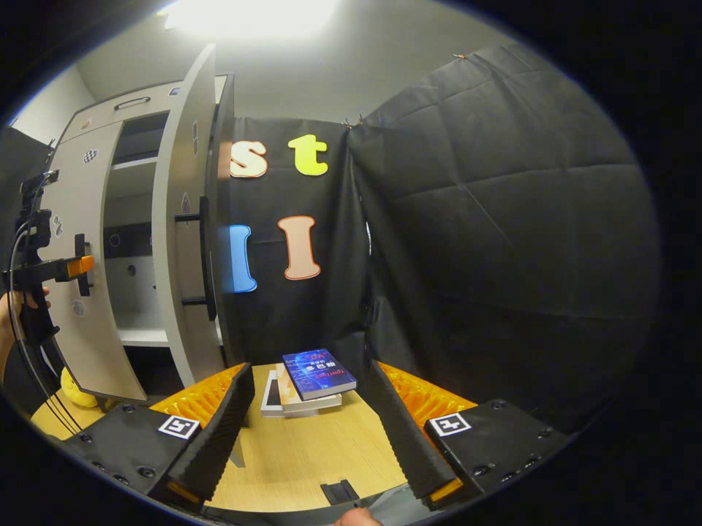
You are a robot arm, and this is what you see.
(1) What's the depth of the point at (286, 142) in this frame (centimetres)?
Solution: ~103.4 cm
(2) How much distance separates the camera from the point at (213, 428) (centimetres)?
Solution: ~5.8 cm
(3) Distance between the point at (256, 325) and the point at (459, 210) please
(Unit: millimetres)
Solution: ~980 mm
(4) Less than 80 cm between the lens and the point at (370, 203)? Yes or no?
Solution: no
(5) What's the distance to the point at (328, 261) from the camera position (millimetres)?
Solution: ~1103 mm
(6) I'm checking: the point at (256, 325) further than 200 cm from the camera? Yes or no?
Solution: no
